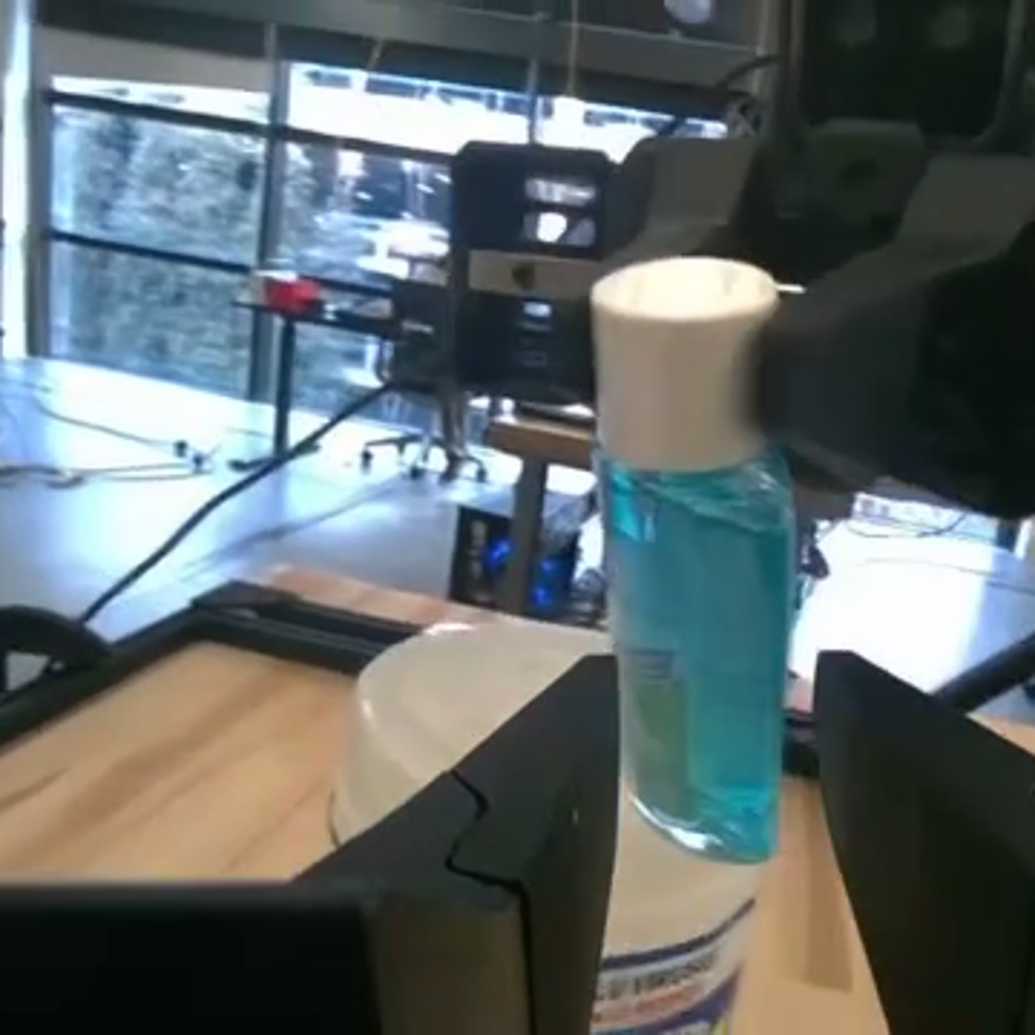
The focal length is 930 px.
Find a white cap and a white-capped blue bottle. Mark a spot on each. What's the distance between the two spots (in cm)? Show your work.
White cap: at (682, 311), depth ~ 10.8 cm
White-capped blue bottle: at (697, 490), depth ~ 11.7 cm
Difference across the image ~ 2.0 cm
Depth difference = 11.7 - 10.8 = 0.9 cm
Straight-line distance = sqrt(difference across the image**2 + depth difference**2) = sqrt(2.0**2 + 0.9**2) = 2.2 cm
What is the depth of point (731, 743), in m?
0.138
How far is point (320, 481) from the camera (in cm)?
421.2
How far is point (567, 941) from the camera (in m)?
0.069
